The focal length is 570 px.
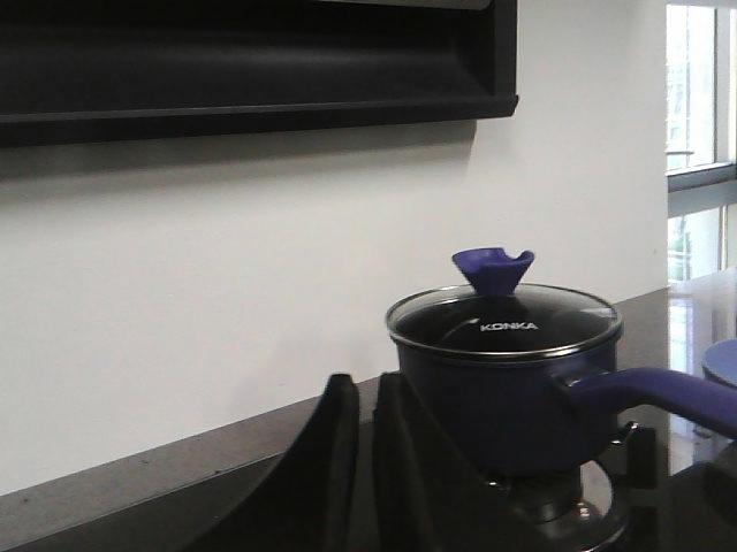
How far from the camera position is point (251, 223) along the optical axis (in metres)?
0.58

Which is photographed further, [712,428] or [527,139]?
[527,139]

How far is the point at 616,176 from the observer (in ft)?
2.73

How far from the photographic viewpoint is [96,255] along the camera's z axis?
513 mm

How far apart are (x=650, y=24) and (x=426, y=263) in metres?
0.49

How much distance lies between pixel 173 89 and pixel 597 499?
454 mm

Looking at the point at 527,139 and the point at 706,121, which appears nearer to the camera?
the point at 527,139

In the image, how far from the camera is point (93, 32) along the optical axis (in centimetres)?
45.0

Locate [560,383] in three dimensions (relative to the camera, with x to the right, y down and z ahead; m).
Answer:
(0.116, 0.080, 0.347)

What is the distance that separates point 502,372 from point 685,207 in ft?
4.29

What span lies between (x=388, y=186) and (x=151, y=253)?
0.27m

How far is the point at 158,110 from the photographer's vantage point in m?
0.46

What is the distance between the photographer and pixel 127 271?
0.53 meters

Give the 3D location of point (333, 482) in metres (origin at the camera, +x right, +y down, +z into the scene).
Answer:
(-0.004, 0.028, 0.069)

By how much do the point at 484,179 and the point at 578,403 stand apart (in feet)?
1.37

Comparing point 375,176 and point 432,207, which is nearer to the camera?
point 375,176

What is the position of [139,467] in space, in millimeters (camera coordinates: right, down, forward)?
(-212, 199, 530)

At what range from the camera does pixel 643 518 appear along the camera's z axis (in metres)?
0.39

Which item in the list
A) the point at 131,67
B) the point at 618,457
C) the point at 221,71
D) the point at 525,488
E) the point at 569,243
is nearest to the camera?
the point at 525,488

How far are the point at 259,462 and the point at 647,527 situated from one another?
0.32m

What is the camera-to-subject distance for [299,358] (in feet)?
2.06

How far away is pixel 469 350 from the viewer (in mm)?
356

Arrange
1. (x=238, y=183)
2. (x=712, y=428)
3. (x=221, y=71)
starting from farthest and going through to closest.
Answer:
(x=238, y=183) → (x=221, y=71) → (x=712, y=428)
